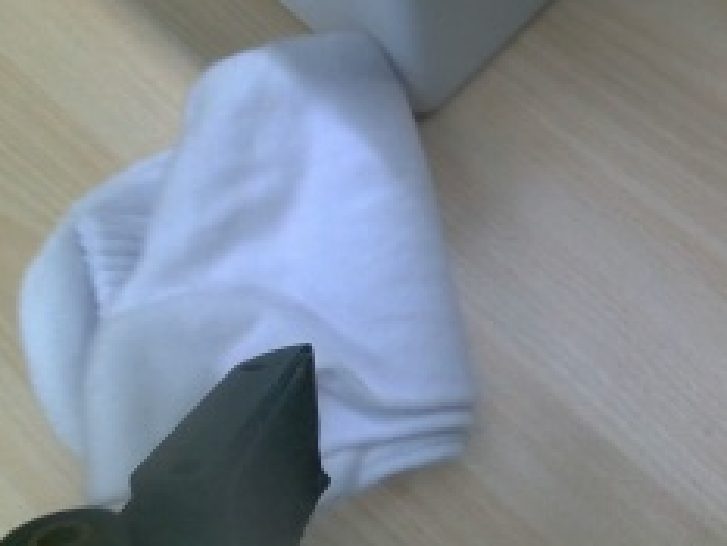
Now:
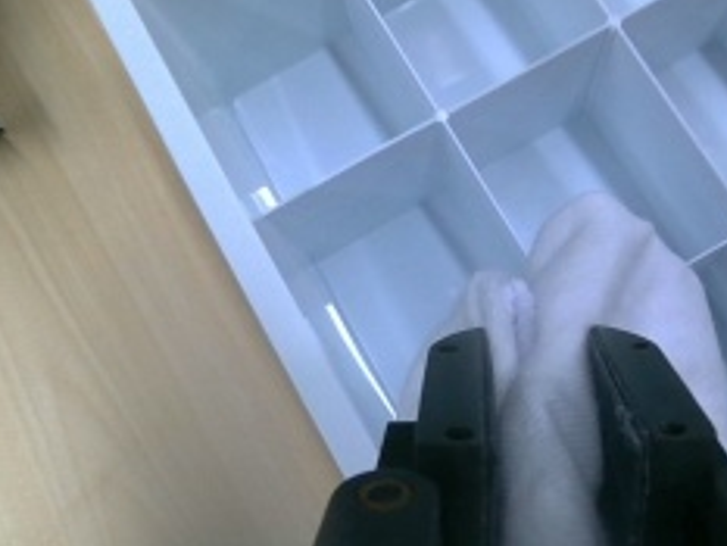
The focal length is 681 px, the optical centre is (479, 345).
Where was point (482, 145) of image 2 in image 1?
out of view
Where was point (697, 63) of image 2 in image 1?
out of view
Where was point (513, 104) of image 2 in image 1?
out of view
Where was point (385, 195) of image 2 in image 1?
out of view
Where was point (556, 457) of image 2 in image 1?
moved
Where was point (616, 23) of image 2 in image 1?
out of view
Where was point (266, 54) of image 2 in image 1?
out of view
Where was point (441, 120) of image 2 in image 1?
out of view
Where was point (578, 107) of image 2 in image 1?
out of view
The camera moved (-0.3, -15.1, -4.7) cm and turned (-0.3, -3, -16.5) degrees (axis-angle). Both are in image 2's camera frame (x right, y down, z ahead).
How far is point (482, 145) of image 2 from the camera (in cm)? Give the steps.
In image 1: out of view, so can't triangulate
Depth by eye ≈ 22.4 cm
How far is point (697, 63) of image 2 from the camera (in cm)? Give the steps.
In image 1: out of view, so can't triangulate
Depth by eye ≈ 24.9 cm
